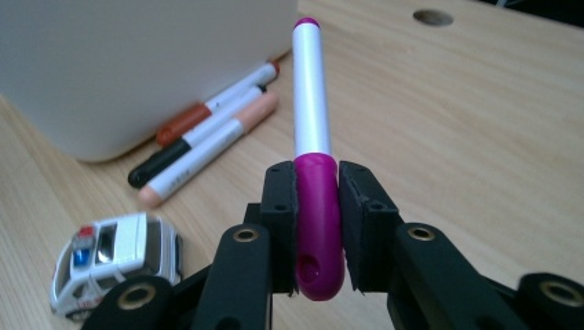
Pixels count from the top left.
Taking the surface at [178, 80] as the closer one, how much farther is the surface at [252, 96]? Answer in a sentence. Along the optical axis, the surface at [252, 96] lies beyond the surface at [178, 80] by 3.5 cm.
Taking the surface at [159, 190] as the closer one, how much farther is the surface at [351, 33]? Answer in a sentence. Along the optical axis, the surface at [351, 33] lies beyond the surface at [159, 190] by 16.1 cm.
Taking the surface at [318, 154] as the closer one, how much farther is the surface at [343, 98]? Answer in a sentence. Along the optical axis, the surface at [343, 98] lies beyond the surface at [318, 154] by 17.4 cm.
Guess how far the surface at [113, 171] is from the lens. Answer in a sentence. The range from the camera to the surface at [113, 171] is 21.9 cm.
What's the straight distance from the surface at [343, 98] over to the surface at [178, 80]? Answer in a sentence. Taking depth into account, the surface at [343, 98] and the surface at [178, 80] are 14.1 cm apart.
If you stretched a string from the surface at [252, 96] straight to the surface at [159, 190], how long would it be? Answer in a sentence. The actual distance between the surface at [252, 96] and the surface at [159, 190] is close to 11.0 cm.
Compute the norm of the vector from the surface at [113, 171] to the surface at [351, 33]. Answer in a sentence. Going straight from the surface at [113, 171] to the surface at [351, 33] covers 29.0 cm.
